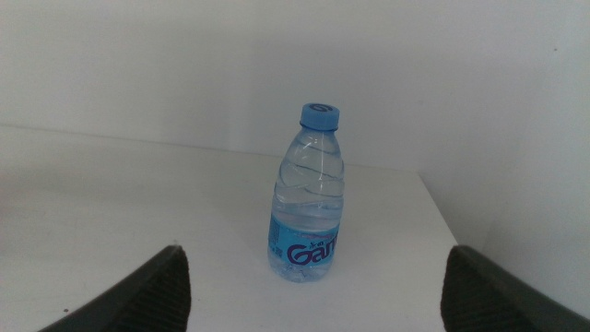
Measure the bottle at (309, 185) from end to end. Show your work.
Physical size: about 16.4 cm
Opposite edges: (296, 281), (321, 104)
Size in the image = sqrt((321 - 296)^2 + (281 - 104)^2) = 179 px
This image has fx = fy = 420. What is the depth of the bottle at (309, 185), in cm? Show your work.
Distance = focal length * physical size / size in the image = 420 * 16.4 / 179 = 38.5 cm
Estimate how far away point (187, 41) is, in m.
0.575
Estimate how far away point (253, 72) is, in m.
0.592
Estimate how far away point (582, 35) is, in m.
0.519
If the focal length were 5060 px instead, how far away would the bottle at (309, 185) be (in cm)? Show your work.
Distance = focal length * physical size / size in the image = 5060 * 16.4 / 179 = 463.6 cm
